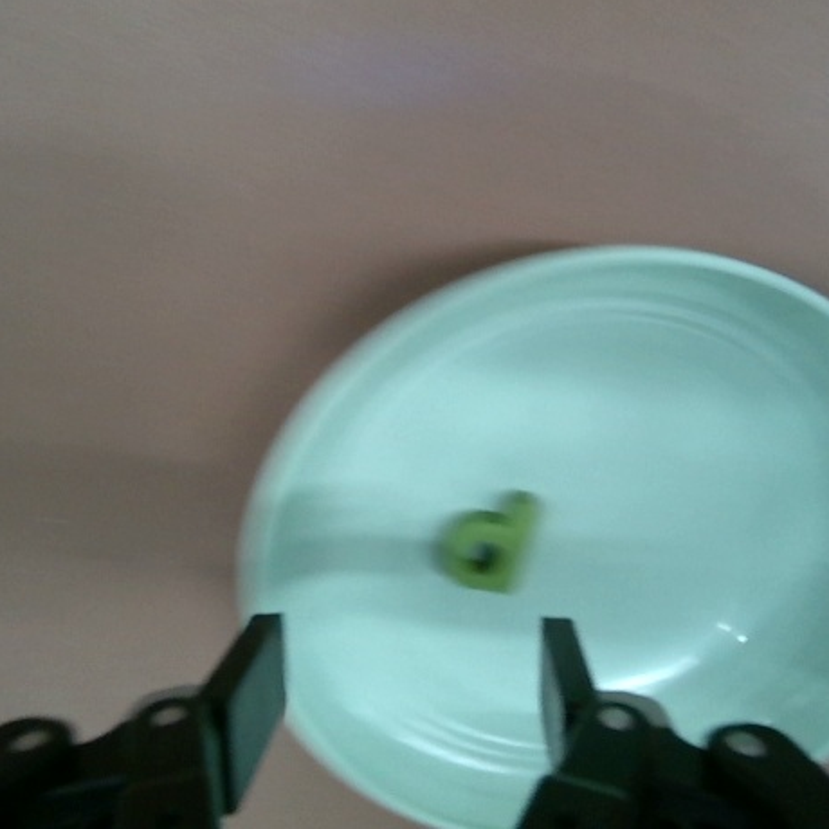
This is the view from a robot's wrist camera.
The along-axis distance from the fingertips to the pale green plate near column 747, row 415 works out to 4.2 cm.
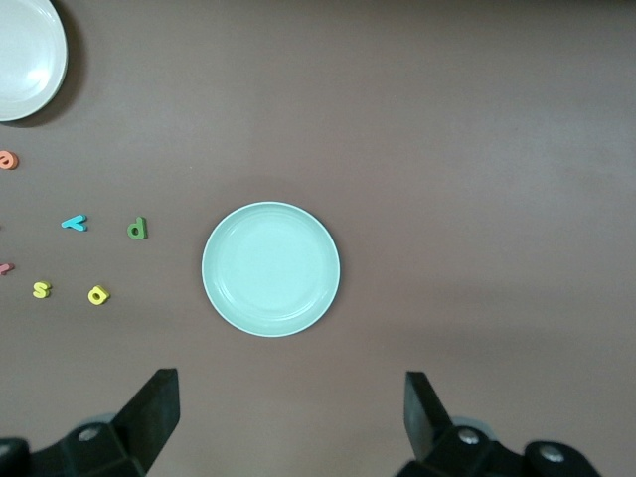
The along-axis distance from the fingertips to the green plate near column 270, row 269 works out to 40.9 cm.
